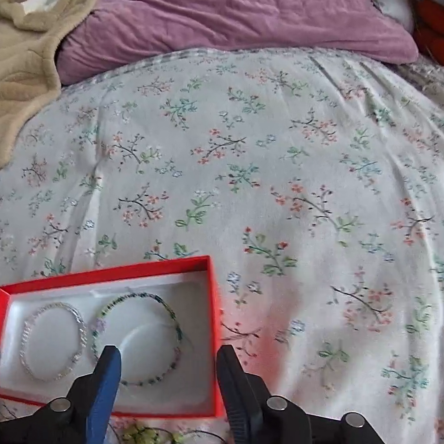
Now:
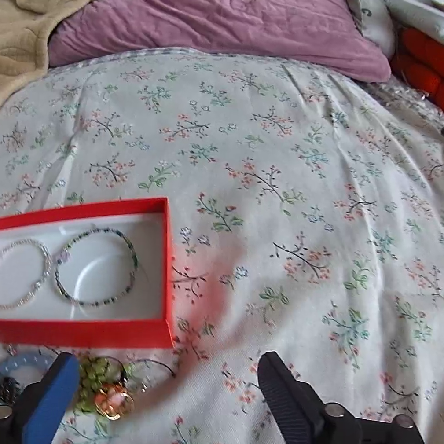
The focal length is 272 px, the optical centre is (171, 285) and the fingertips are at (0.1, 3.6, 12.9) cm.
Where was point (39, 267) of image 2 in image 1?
[74, 337]
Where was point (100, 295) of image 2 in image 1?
[144, 373]
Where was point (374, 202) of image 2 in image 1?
[432, 217]
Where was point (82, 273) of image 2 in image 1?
[122, 346]
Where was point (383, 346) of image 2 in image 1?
[440, 392]
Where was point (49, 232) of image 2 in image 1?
[81, 295]
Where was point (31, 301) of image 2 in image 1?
[71, 375]
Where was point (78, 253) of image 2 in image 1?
[114, 322]
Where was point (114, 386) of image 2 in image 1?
out of view
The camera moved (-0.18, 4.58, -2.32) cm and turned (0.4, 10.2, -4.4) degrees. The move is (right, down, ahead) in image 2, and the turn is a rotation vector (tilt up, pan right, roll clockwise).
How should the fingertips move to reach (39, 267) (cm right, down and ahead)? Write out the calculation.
Match in image 1: (74, 337)
Lens distortion: too large to triangulate
Depth ~ 19.3 cm
Right of the camera ~ -10.2 cm
Down from the camera ~ -1.4 cm
Offset = (right, down, depth) - fingertips = (-10.2, -1.4, 19.3) - (0.1, 3.6, 12.9) = (-10.3, -5.0, 6.4) cm
Between the fingers? no
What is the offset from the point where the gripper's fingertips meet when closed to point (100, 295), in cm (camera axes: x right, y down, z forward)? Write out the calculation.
Match in image 1: (144, 373)
Lens distortion: small
Without the rotation = (144, 373) rotated by (-0.4, -10.2, 4.4) degrees = (86, 374)
Shift in y = 374 - 295 = 79 px
Pixels from centre = 374 - 285 = 89 px
Depth = (focal length * move down - pixels from centre * move ahead) / shift = (272 * 4.58 - 89 * (-2.32)) / 79 = (1245.76 - (-206.48)) / 79 = 1452.24 / 79 = 18.4 cm
Right of the camera = (x - centre x) * depth / focal length = (100 - 171) * 18.4 / 272 = -4.8 cm
Down from the camera = (y - centre y) * depth / focal length = (295 - 285) * 18.4 / 272 = 0.7 cm
Offset = (right, down, depth) - fingertips = (-4.8, 0.7, 18.4) - (0.1, 3.6, 12.9) = (-4.9, -2.9, 5.5) cm
Between the fingers? no
